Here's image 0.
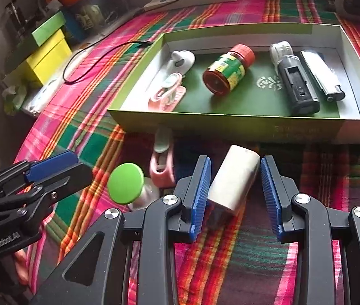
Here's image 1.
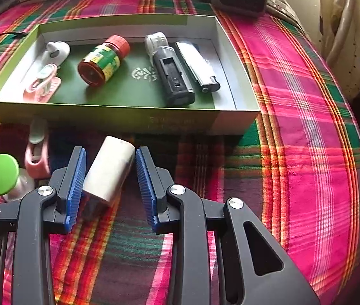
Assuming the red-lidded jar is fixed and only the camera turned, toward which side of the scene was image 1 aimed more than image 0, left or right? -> Right
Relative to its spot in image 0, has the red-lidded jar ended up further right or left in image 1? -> Left
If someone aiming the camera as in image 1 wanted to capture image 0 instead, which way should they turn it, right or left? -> Left
